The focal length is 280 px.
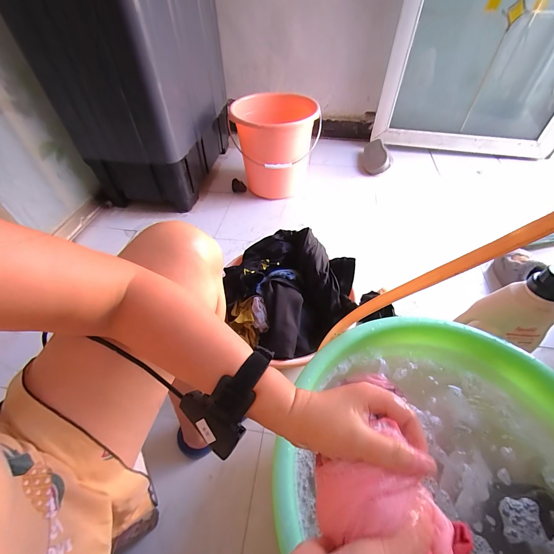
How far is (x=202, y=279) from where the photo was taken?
35.1 cm

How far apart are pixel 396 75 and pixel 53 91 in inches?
47.22

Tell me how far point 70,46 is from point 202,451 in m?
1.159

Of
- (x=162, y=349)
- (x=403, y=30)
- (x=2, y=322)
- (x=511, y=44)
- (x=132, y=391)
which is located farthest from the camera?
(x=511, y=44)

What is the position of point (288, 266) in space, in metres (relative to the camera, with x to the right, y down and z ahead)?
(0.028, -0.027, 0.689)

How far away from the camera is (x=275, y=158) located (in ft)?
3.356

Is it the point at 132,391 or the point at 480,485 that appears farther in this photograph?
the point at 480,485

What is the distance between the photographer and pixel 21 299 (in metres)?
0.194

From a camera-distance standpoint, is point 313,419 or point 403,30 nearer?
point 313,419

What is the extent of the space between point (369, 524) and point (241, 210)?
1.112 metres

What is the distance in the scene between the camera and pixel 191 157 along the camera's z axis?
125.4cm

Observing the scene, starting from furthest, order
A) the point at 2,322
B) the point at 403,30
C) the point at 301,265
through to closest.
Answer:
the point at 403,30 > the point at 301,265 > the point at 2,322

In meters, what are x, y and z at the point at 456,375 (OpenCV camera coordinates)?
(0.321, 0.176, 0.504)

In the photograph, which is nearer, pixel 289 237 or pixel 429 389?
pixel 429 389

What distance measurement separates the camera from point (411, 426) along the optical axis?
0.231m

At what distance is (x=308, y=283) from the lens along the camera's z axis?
2.218ft

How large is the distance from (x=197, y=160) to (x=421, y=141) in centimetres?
104.7

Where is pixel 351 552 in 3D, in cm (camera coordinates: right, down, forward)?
(5.0, 18.5, 18.9)

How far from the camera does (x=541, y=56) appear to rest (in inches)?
54.68

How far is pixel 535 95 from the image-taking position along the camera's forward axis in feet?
4.931

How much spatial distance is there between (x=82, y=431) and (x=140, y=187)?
39.80 inches

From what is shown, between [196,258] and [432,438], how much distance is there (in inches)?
17.47

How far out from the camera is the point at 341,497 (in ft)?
0.702
